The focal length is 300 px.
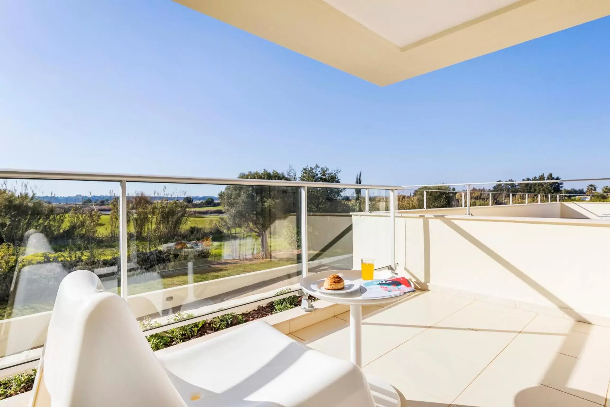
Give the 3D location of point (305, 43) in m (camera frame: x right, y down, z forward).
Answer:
(0.00, -1.15, 2.17)

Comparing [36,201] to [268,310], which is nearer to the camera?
[36,201]

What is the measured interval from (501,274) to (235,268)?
2619 millimetres

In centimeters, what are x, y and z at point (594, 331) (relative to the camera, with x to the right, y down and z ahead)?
(230, 101, 238)

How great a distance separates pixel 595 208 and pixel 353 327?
533 cm

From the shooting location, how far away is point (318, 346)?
2.16 metres

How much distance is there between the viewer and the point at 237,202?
2150 mm

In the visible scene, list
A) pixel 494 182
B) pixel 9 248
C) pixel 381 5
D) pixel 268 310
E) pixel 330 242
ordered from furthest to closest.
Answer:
pixel 494 182 → pixel 330 242 → pixel 268 310 → pixel 381 5 → pixel 9 248

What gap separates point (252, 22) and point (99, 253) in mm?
1633

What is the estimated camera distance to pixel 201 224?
1972 millimetres

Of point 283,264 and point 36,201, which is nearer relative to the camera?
point 36,201

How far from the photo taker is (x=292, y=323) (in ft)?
7.80

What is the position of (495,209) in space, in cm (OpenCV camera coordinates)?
(388, 13, 612)

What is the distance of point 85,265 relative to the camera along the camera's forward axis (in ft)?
4.95

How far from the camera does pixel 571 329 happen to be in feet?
7.94

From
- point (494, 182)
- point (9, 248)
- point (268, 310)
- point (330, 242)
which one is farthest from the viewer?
point (494, 182)

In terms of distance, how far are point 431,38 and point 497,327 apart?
234 cm

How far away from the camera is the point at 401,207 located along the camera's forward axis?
422 cm

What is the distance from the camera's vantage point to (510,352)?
6.73ft

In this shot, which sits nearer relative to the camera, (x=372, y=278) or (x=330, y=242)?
(x=372, y=278)

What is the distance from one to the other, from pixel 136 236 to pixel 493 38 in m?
2.74

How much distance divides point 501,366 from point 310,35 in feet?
8.14

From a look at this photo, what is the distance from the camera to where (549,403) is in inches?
60.3
